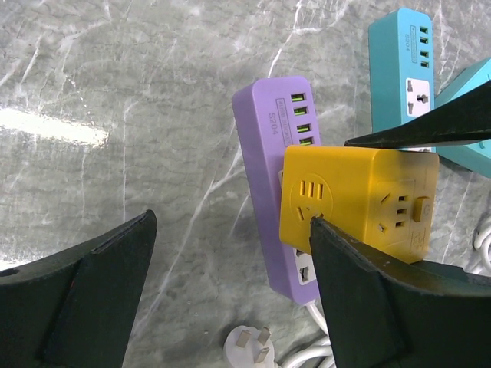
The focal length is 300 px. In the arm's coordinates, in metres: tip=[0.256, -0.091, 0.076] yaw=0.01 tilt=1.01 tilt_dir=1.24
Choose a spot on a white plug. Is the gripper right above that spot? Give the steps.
White plug: pixel (248, 348)
Spot straight below the gripper: (191, 214)
Error right in the image ≈ 0.037 m
Error up in the image ≈ -0.091 m
Image right, in the arm's axes = (cos(yaw), sin(yaw)) = (cos(0.01), sin(0.01)) = (1.000, 0.010)
Image up, in the arm's axes = (-sin(yaw), cos(yaw)) = (-0.010, 1.000)
Move = error right × image right + error up × image up = 0.037 × (1.000, 0.010) + (-0.091) × (-0.010, 1.000) = (0.038, -0.091) m
Goal = tip + move = (0.256, -0.091) + (0.038, -0.091) = (0.294, -0.182) m
Length of the move = √(0.038² + (-0.091)²) = 0.099 m
Lined up (within 0.02 m)? 0.099 ≥ 0.02, so no
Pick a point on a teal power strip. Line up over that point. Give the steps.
Teal power strip: pixel (401, 36)
Spot straight below the gripper: (191, 214)
Error right in the image ≈ 0.172 m
Error up in the image ≈ 0.154 m
Image right, in the arm's axes = (cos(yaw), sin(yaw)) = (cos(0.01), sin(0.01)) = (1.000, 0.010)
Image up, in the arm's axes = (-sin(yaw), cos(yaw)) = (-0.010, 1.000)
Move = error right × image right + error up × image up = 0.172 × (1.000, 0.010) + 0.154 × (-0.010, 1.000) = (0.170, 0.156) m
Goal = tip + move = (0.256, -0.091) + (0.170, 0.156) = (0.426, 0.065) m
Length of the move = √(0.170² + 0.156²) = 0.231 m
Lined up to begin with (within 0.02 m)? 0.231 ≥ 0.02, so no
